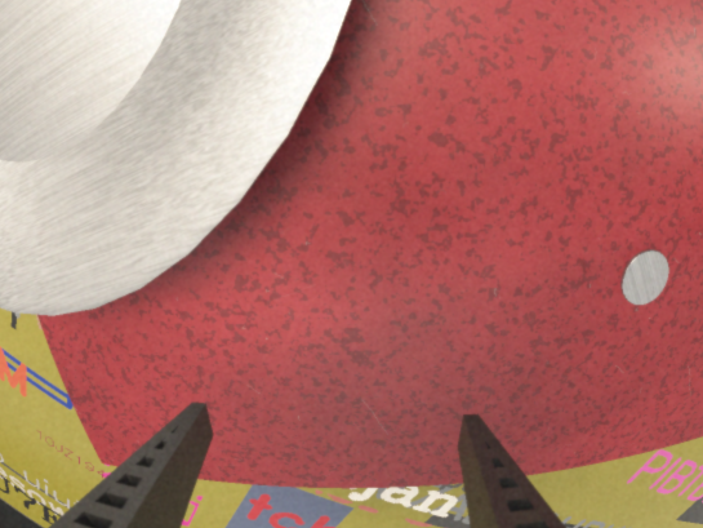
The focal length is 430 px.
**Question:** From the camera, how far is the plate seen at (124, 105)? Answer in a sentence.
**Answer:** The distance from the camera to the plate seen at (124, 105) is 12.4 centimetres.

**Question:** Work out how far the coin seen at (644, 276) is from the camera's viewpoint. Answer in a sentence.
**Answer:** The range from the camera to the coin seen at (644, 276) is 14.0 centimetres.

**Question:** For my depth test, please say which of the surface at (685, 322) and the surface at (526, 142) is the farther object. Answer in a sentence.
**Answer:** Looking at the surface at (685, 322) and the surface at (526, 142), the one further back is the surface at (685, 322).

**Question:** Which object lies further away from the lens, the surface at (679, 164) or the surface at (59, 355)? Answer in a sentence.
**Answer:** Of the surface at (679, 164) and the surface at (59, 355), the more distant from the viewpoint is the surface at (59, 355).

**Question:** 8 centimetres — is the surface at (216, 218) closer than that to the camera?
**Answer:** No

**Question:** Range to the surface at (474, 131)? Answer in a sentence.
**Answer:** Measured from the camera, the surface at (474, 131) is 12.8 centimetres away.

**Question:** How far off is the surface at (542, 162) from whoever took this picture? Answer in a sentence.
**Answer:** The surface at (542, 162) appears at a camera distance of 13.0 centimetres.

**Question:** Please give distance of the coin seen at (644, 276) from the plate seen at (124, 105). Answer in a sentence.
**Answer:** The Euclidean distance from the coin seen at (644, 276) to the plate seen at (124, 105) measures 20.0 centimetres.

